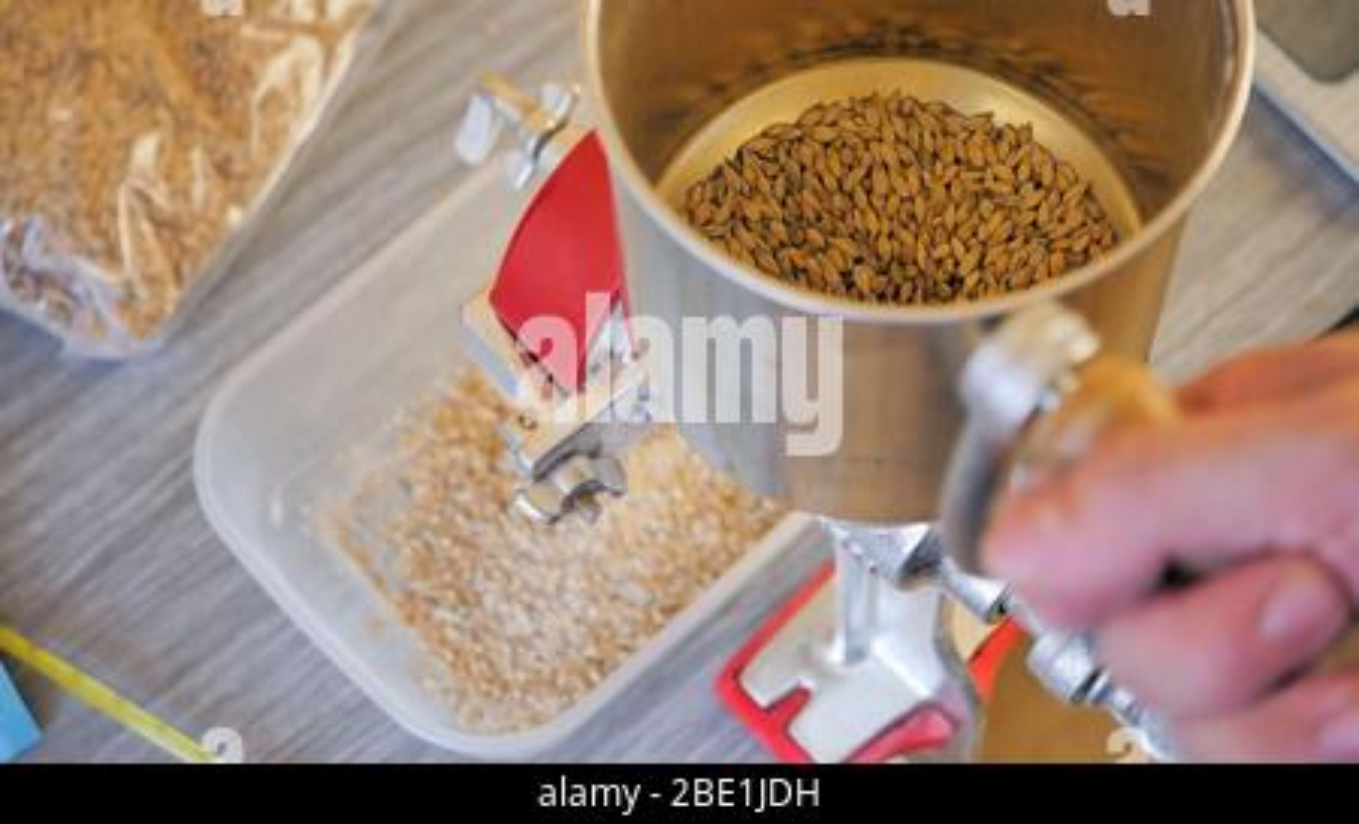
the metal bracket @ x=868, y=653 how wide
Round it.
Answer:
7 cm
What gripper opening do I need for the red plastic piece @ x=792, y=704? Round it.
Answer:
9 cm
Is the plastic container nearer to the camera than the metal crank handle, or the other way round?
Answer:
The metal crank handle
